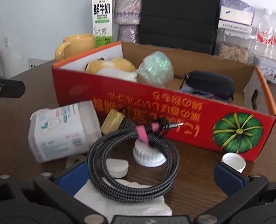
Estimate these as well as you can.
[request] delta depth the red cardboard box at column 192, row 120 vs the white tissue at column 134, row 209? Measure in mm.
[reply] 69
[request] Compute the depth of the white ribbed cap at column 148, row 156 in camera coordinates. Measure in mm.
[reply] 203
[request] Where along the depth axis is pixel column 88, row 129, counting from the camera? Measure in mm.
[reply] 199
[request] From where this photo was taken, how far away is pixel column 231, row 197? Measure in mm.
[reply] 65
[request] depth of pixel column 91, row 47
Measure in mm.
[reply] 512
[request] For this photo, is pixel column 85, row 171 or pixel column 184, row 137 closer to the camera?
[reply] pixel column 85, row 171
